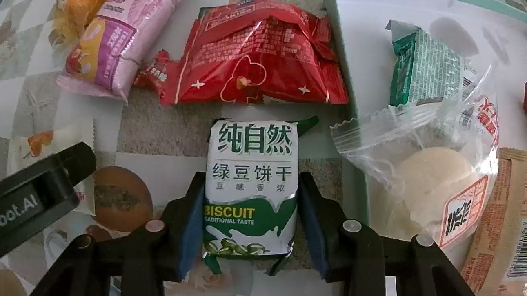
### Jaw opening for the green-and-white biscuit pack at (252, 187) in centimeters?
4.0 cm

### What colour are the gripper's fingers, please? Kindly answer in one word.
Black

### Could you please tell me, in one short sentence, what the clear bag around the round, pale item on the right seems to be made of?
It seems to be made of thin, transparent plastic.

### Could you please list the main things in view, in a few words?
Several wrapped snacks, a tray, a patterned cloth, a black gripper

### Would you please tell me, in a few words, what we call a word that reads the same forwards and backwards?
A palindrome

